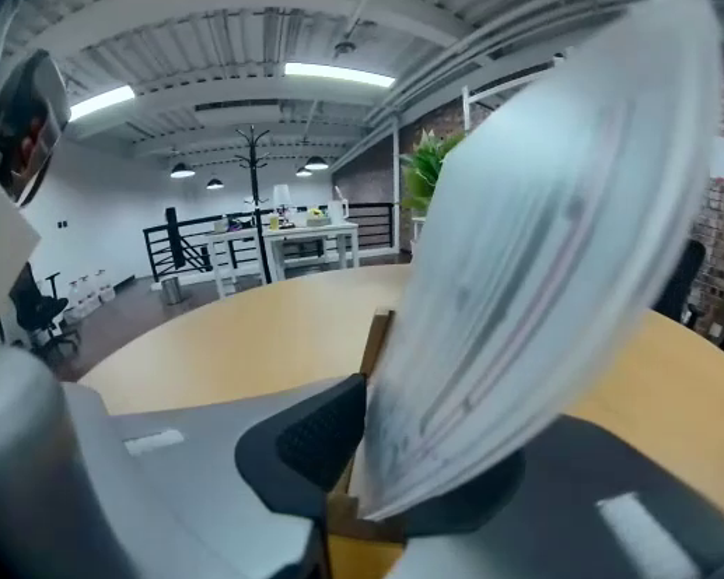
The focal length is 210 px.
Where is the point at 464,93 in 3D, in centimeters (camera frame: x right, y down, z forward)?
(88.9, -182.5, 133.8)

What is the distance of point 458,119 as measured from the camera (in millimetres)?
2192

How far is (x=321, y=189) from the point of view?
5.365 meters

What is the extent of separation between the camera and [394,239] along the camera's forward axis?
4.390 metres

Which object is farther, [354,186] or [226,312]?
[354,186]

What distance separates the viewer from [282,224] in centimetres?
190.6

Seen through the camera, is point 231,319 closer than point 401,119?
Yes

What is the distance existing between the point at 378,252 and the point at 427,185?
13.796 ft

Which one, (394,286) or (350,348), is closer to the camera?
(350,348)

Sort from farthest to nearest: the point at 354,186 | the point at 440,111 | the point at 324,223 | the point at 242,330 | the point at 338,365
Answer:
the point at 354,186 → the point at 440,111 → the point at 324,223 → the point at 242,330 → the point at 338,365

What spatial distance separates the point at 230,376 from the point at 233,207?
6.789 meters

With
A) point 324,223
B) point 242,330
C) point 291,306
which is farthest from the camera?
point 324,223

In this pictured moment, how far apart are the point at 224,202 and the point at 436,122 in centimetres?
583.8

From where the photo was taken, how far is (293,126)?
4.276 m

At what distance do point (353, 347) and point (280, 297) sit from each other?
0.802 ft

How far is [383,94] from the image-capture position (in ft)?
9.028

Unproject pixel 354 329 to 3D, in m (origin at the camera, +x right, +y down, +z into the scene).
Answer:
(-0.011, 0.060, 0.318)

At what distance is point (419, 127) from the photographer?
2987mm

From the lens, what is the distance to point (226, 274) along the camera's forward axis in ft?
10.957

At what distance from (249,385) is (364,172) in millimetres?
5829

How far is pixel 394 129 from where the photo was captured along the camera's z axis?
358.7 cm

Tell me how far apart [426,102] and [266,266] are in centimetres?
353.3

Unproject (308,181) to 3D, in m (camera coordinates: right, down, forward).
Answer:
(-1.498, -2.907, 5.287)
